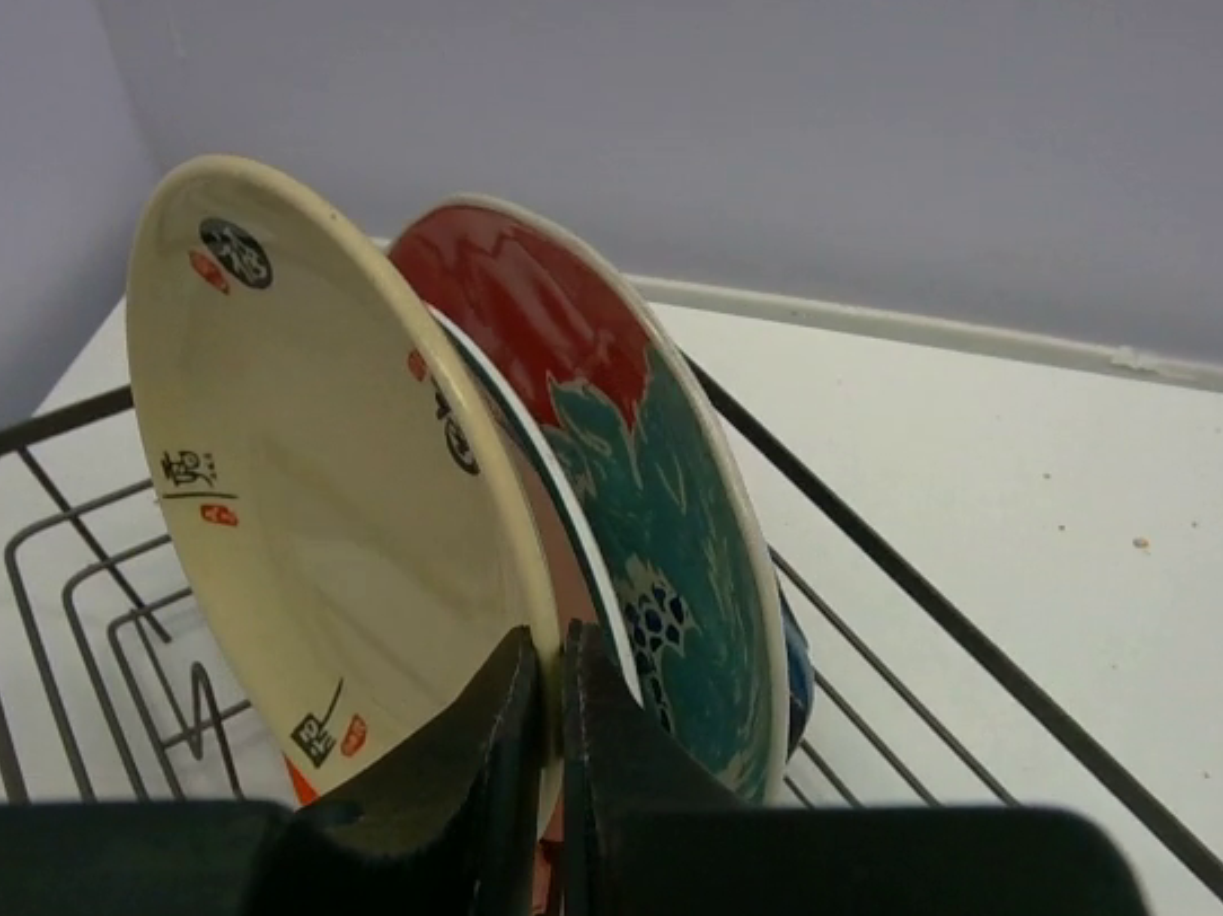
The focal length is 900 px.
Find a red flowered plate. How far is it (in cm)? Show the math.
Pixel: (639, 470)
Edges: (474, 196), (790, 751)
Span in the image = √((790 - 474)² + (751 - 196)²) = 639 px
Real span ≈ 15.3 cm
Distance = focal length × real span / span in the image = 900 × 15.3 / 639 = 21.5 cm
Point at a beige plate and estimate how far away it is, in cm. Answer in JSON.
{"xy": [323, 504], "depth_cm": 21.0}
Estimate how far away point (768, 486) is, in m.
0.454
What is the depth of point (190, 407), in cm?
21.2
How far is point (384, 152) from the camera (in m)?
0.532
